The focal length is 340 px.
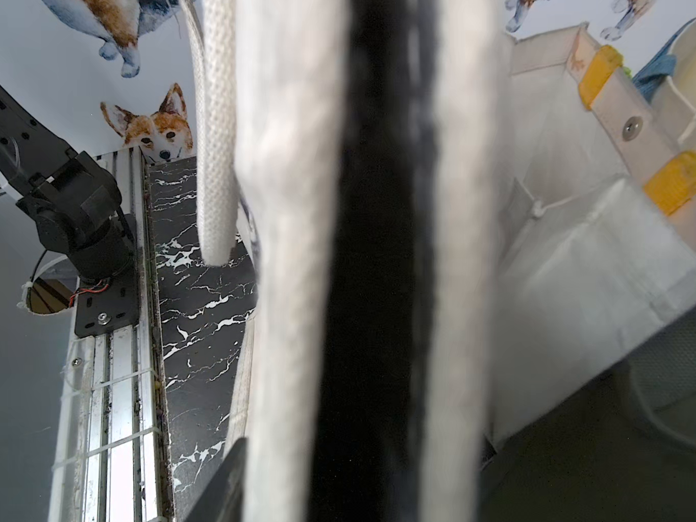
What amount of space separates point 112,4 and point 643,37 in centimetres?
78.7

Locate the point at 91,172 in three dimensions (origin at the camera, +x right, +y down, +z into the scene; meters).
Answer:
(-0.290, -0.092, 0.361)

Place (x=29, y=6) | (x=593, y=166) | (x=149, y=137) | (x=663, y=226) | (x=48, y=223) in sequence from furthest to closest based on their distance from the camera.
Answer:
(x=149, y=137)
(x=29, y=6)
(x=48, y=223)
(x=593, y=166)
(x=663, y=226)

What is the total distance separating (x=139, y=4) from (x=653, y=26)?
0.75 metres

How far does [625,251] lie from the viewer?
0.19m

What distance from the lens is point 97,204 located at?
0.36 meters

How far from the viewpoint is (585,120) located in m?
0.31

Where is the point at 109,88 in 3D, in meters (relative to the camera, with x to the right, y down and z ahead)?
(-0.423, -0.284, 0.571)

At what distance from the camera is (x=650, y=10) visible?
505 millimetres

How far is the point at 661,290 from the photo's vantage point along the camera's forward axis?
175 mm

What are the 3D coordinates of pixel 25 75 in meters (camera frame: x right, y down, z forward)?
(-0.523, -0.280, 0.509)

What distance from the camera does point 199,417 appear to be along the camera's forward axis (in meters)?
0.33

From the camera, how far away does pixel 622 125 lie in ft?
0.88

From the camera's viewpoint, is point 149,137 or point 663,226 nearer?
point 663,226

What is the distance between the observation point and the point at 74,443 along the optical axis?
1.020ft

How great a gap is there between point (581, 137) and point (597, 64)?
0.182 feet

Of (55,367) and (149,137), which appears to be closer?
(55,367)

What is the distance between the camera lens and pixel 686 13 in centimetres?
47.4

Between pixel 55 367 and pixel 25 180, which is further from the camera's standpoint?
pixel 55 367

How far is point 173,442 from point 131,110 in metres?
0.57

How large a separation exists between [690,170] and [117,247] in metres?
0.53

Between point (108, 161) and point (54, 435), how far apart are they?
0.48 meters

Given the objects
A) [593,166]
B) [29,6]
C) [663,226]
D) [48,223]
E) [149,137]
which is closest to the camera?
[663,226]
